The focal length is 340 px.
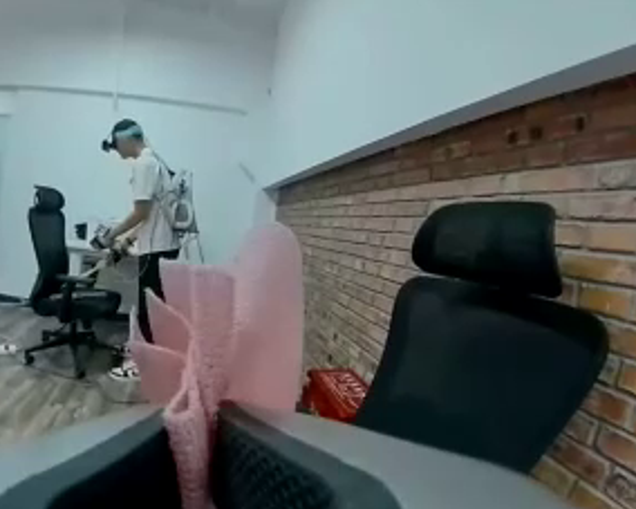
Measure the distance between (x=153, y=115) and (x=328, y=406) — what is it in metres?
2.792

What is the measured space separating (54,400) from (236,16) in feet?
11.579

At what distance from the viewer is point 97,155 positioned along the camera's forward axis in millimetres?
2533

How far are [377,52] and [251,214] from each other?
2084 millimetres

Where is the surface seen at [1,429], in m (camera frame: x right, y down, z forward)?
(-1.332, 0.855, 0.985)

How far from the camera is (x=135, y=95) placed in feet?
8.420

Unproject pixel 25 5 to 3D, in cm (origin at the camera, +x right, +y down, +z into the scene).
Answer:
(-268.9, -253.8, 196.3)

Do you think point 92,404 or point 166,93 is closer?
point 92,404

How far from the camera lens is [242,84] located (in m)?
2.902

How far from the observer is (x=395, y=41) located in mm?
1111

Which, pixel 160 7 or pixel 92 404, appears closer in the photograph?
pixel 92 404

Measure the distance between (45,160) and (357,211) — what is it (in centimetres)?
283.3

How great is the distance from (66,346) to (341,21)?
2.743 m

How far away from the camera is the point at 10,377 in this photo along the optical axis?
1.351 meters

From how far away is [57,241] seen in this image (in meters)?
1.817

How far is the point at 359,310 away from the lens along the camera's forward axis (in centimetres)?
149.2

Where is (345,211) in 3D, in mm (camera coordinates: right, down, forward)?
(143, -210, 1731)

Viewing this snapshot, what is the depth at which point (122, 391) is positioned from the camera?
1.680m

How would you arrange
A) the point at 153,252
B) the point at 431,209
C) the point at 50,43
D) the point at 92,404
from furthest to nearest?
the point at 50,43
the point at 153,252
the point at 92,404
the point at 431,209

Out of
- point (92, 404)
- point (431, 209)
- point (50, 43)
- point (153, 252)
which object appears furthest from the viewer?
point (50, 43)

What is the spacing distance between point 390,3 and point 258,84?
2.129m

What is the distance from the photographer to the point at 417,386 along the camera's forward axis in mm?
820
